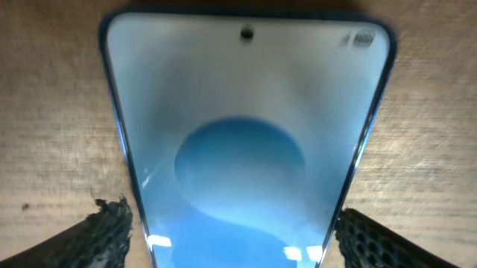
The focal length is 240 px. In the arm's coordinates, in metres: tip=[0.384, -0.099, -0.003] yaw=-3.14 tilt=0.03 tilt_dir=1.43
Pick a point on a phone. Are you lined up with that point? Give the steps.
Phone: pixel (247, 88)
Spot straight below the gripper: (236, 219)
Gap right in the picture: about 0.003 m
Gap up in the picture: about 0.053 m
Picture right, in the arm's axes = (cos(yaw), sin(yaw)) = (cos(-3.14), sin(-3.14)) = (-1.000, -0.002)
Picture up, in the arm's axes = (-sin(yaw), cos(yaw)) = (0.002, -1.000)
Move = gap right * picture right + gap up * picture up = 0.003 * (-1.000, -0.002) + 0.053 * (0.002, -1.000) = (-0.003, -0.053) m
Goal = tip + move = (0.384, -0.099) + (-0.003, -0.053) = (0.381, -0.152) m
Length of the move = sqrt((-0.003)^2 + (-0.053)^2) = 0.053 m
Lined up (within 0.02 m)? 0.053 >= 0.02, so no
